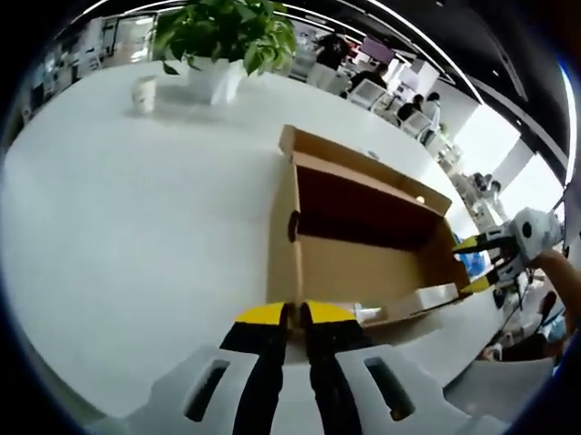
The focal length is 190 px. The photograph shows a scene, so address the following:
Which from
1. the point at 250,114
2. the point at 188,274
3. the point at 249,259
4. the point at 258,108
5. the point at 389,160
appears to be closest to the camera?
the point at 188,274

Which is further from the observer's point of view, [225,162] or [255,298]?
[225,162]

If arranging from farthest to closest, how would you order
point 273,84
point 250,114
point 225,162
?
point 273,84
point 250,114
point 225,162

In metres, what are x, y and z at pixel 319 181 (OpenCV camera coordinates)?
(0.031, -0.040, 0.208)

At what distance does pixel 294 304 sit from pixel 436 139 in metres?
4.63

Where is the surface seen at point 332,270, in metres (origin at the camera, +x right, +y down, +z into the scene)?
(0.054, 0.067, 0.236)

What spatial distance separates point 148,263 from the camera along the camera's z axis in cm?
16.5

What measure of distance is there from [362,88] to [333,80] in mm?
428

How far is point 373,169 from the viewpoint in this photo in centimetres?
37.0

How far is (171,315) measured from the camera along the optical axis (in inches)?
5.74

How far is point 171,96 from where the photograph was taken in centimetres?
38.3

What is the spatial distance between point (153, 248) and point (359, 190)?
0.25m

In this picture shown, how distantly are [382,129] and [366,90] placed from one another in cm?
196.1

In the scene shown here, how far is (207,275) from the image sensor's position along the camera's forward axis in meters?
0.18

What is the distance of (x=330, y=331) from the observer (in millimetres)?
72

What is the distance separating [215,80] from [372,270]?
500 millimetres

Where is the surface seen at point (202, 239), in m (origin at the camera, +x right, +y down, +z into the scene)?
(-0.102, 0.025, 0.206)

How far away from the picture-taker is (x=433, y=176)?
0.67 m

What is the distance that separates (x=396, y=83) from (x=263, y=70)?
12.776 ft

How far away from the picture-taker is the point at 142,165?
0.23 metres

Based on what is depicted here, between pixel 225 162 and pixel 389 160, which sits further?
pixel 389 160

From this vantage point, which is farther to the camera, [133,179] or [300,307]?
[133,179]

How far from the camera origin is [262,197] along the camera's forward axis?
27.3cm
